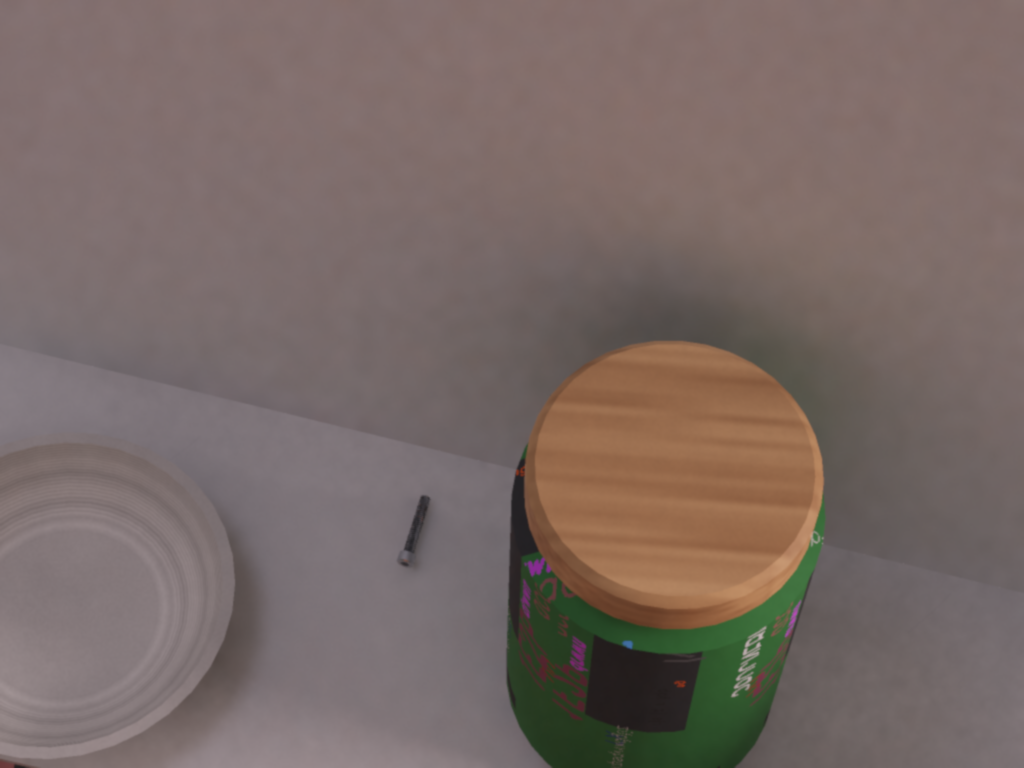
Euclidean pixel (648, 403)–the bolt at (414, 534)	5 inches
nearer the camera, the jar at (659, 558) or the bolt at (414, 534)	the jar
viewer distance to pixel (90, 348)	25 inches
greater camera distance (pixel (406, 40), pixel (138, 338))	pixel (138, 338)
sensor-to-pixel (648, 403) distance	20 inches
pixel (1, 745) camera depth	23 inches
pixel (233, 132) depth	21 inches
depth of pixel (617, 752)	22 inches
